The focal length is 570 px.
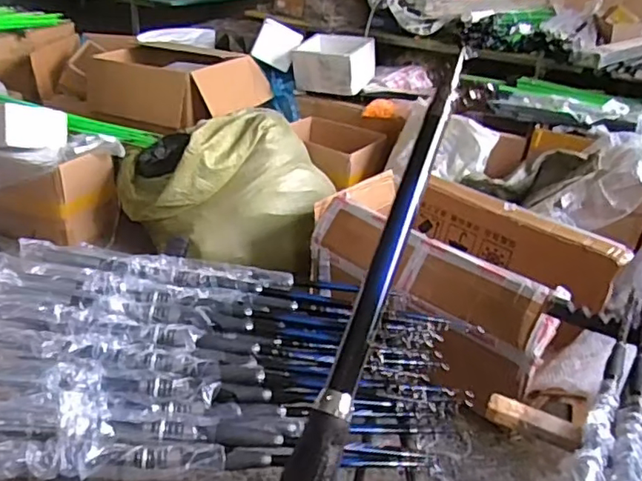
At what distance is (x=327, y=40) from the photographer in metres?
2.611

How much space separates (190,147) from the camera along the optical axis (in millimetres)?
1807

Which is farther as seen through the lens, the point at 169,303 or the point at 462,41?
the point at 462,41

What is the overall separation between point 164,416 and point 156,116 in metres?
1.714

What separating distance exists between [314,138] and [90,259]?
1666mm

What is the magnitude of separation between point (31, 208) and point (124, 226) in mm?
322

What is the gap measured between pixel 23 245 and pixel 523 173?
1.555 meters

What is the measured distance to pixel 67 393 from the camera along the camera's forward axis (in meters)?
0.742

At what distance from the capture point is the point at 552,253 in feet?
5.711

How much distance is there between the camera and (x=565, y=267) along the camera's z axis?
1.744m

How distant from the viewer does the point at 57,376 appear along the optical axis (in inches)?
30.08

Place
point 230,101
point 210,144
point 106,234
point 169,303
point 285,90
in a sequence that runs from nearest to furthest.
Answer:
point 169,303
point 210,144
point 106,234
point 230,101
point 285,90

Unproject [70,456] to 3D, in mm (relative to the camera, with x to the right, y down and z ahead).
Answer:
(-309, 266, 696)

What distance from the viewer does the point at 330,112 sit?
100.17 inches

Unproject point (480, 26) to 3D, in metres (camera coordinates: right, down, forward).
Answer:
(0.665, -0.897, 2.375)

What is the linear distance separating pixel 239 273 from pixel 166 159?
97.3cm

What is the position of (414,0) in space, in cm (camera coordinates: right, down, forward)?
(39.4, -101.7, 239.5)

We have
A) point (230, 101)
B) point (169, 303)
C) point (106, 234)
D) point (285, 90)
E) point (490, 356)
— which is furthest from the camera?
point (285, 90)

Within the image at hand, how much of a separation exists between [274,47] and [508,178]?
125.8cm

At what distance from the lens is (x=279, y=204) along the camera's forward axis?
195.3 centimetres

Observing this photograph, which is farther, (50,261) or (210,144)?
(210,144)

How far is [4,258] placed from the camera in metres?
0.942

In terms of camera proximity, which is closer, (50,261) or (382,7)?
(50,261)
